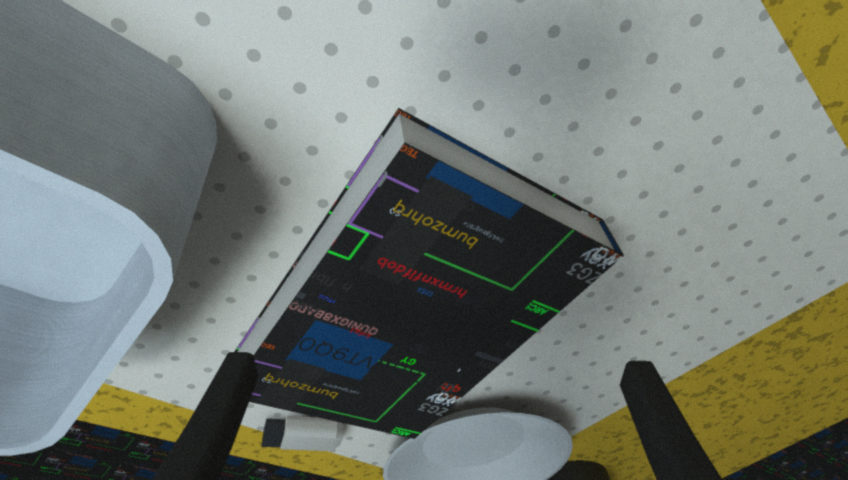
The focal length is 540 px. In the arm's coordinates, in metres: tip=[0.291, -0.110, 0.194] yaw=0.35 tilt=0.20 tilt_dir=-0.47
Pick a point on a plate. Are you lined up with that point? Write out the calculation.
Plate: pixel (483, 448)
Where the gripper would land: (394, 101)
Gap right in the image: about 0.063 m
Gap up in the image: about -0.303 m
Image right, in the arm's axes = (cos(yaw), sin(yaw)) = (cos(0.35), sin(0.35)) = (0.939, 0.343)
Image up, in the arm's axes = (-sin(yaw), cos(yaw)) = (-0.343, 0.939)
Move = gap right * image right + gap up * image up = 0.063 * (0.939, 0.343) + (-0.303) * (-0.343, 0.939) = (0.163, -0.263) m
Goal = tip + move = (0.291, -0.110) + (0.163, -0.263) = (0.454, -0.373) m
Length of the move = sqrt(0.163^2 + (-0.263)^2) = 0.309 m
Lined up (within 0.02 m)? 0.309 >= 0.02, so no
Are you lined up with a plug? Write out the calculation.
Plug: pixel (302, 433)
Where the gripper would land: (394, 101)
Gap right in the image: about -0.069 m
Gap up in the image: about -0.233 m
Image right, in the arm's axes = (cos(yaw), sin(yaw)) = (cos(0.35), sin(0.35)) = (0.939, 0.343)
Image up, in the arm's axes = (-sin(yaw), cos(yaw)) = (-0.343, 0.939)
Move = gap right * image right + gap up * image up = -0.069 * (0.939, 0.343) + (-0.233) * (-0.343, 0.939) = (0.015, -0.242) m
Goal = tip + move = (0.291, -0.110) + (0.015, -0.242) = (0.306, -0.352) m
Length of the move = sqrt(0.015^2 + (-0.242)^2) = 0.242 m
Lined up (within 0.02 m)? 0.242 >= 0.02, so no
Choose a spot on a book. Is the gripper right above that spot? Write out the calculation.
Book: pixel (420, 284)
Where the gripper would land: (394, 101)
Gap right in the image: about 0.009 m
Gap up in the image: about -0.081 m
Image right, in the arm's axes = (cos(yaw), sin(yaw)) = (cos(0.35), sin(0.35)) = (0.939, 0.343)
Image up, in the arm's axes = (-sin(yaw), cos(yaw)) = (-0.343, 0.939)
Move = gap right * image right + gap up * image up = 0.009 * (0.939, 0.343) + (-0.081) * (-0.343, 0.939) = (0.036, -0.073) m
Goal = tip + move = (0.291, -0.110) + (0.036, -0.073) = (0.327, -0.183) m
Length of the move = sqrt(0.036^2 + (-0.073)^2) = 0.081 m
Lined up (within 0.02 m)? 0.081 >= 0.02, so no
